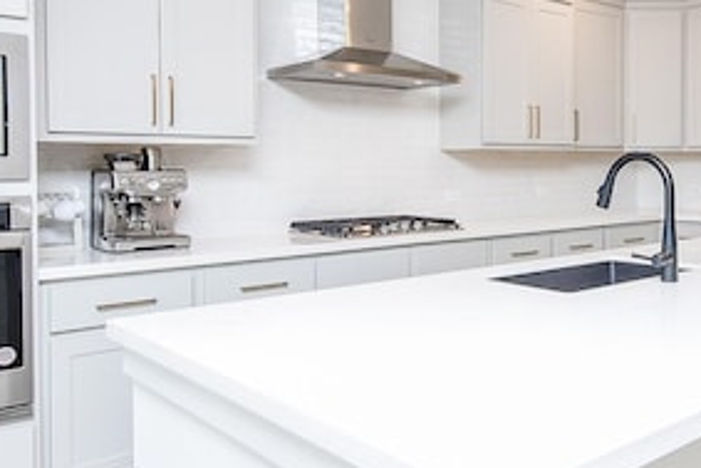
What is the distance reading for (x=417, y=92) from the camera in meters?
4.30

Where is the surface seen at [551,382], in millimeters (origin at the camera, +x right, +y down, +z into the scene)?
(299, 221, 1105)

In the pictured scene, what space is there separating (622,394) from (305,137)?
3.05 m

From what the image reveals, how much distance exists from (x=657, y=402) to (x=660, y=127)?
431 centimetres

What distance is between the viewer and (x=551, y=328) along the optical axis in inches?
58.6

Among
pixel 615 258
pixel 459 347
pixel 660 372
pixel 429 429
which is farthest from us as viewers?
pixel 615 258

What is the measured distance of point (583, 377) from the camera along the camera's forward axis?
1124mm

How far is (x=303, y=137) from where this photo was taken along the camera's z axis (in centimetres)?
393

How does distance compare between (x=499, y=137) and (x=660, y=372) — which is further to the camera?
(x=499, y=137)

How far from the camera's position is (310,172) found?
3.95m

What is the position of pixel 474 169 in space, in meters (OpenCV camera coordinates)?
(0.76, -0.39, 4.58)

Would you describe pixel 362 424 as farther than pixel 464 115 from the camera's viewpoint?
No

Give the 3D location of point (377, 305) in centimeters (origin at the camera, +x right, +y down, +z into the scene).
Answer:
(7, 16, 180)

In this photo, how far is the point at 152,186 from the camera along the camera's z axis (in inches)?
125

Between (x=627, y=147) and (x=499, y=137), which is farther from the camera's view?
(x=627, y=147)

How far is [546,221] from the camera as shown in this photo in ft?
14.3

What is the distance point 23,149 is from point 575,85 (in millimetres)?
3128

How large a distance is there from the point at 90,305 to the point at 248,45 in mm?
1225

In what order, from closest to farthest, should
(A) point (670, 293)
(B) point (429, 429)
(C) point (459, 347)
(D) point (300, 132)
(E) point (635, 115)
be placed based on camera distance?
(B) point (429, 429) → (C) point (459, 347) → (A) point (670, 293) → (D) point (300, 132) → (E) point (635, 115)

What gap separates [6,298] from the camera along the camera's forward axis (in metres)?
2.71

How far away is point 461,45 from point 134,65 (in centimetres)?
183

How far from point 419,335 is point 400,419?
0.50m

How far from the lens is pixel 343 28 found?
3.73 m
